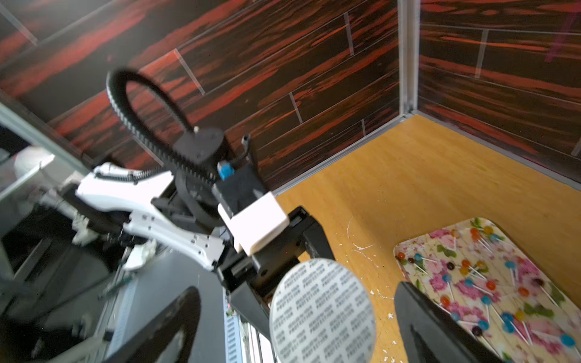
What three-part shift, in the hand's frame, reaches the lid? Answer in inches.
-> right 0.6 in, down 0.6 in, forward 0.0 in
